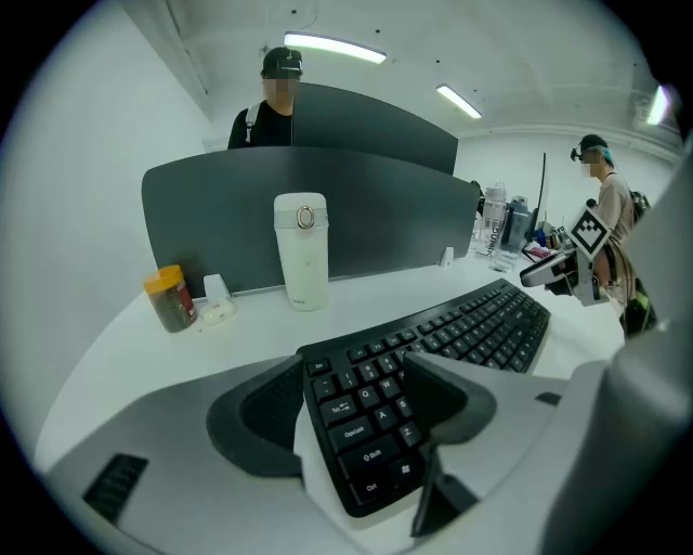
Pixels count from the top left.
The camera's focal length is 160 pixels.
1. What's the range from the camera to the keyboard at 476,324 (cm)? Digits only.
17.1
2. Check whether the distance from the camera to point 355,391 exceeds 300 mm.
no
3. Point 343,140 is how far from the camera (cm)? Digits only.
33.7
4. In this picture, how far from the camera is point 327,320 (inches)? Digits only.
9.2
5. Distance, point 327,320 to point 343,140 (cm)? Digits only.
41.8
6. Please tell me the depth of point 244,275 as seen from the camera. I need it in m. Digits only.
0.261
